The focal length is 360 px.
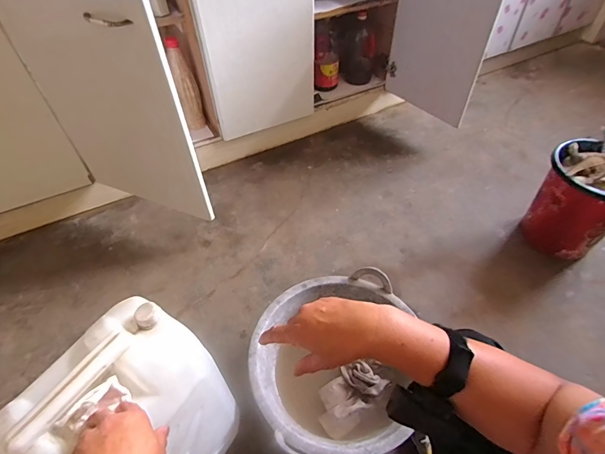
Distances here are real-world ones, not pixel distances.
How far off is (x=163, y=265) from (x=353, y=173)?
708mm

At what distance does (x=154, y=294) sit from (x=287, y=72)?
832 millimetres

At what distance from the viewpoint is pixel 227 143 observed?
4.273 ft

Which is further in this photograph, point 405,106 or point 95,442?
point 405,106

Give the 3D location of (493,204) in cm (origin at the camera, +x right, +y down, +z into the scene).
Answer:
(67.7, -8.1, 126.3)

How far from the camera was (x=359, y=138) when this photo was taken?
145.9cm

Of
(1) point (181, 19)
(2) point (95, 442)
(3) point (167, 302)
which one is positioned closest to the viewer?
(2) point (95, 442)

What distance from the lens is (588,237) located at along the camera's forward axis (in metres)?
1.017

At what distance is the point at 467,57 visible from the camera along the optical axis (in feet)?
3.877

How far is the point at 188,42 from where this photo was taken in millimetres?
1133

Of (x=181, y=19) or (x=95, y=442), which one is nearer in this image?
(x=95, y=442)

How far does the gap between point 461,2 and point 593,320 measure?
39.30 inches

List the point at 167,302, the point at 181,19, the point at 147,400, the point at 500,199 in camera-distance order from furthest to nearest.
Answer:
the point at 500,199
the point at 181,19
the point at 167,302
the point at 147,400

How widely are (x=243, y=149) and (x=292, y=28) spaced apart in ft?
1.421

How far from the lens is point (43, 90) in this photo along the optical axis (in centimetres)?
93.4

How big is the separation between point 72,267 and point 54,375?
66.3cm

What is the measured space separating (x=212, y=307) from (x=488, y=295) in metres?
0.755

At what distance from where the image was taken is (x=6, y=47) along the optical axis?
0.854 metres

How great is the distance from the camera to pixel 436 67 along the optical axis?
1299 millimetres

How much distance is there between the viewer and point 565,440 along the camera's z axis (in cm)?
30.1

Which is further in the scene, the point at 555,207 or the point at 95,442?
the point at 555,207

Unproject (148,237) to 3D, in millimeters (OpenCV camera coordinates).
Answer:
(-479, 33, 1147)

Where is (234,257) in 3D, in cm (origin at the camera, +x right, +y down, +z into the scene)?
(-20.0, 9.1, 108.6)
